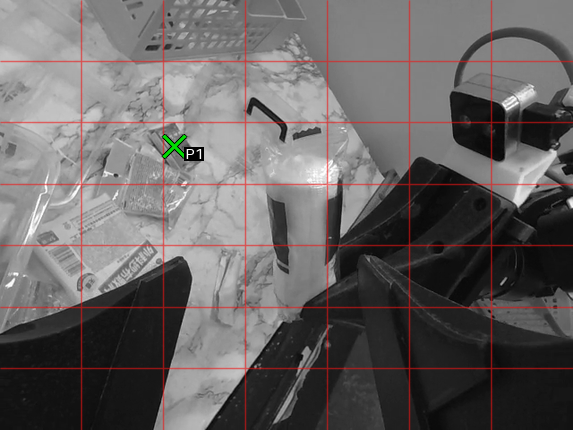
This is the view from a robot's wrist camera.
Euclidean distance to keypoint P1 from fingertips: 0.311 m.
